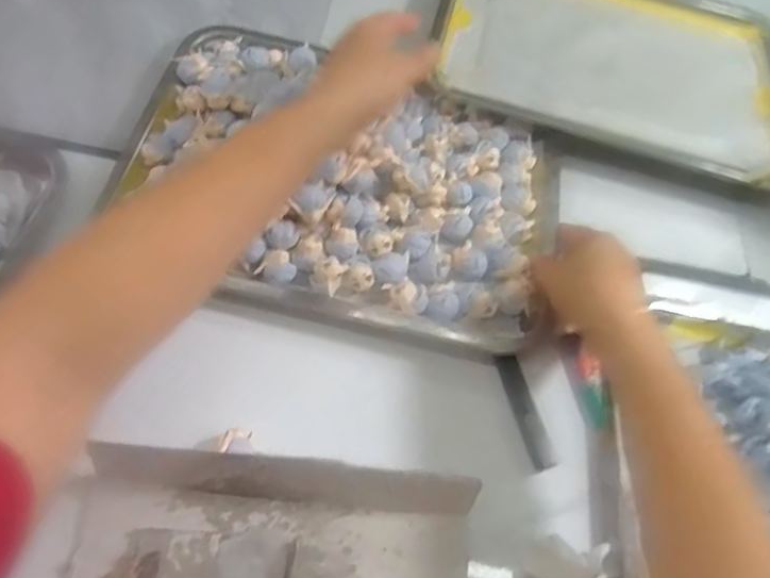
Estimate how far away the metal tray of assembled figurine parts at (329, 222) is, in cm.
50.5
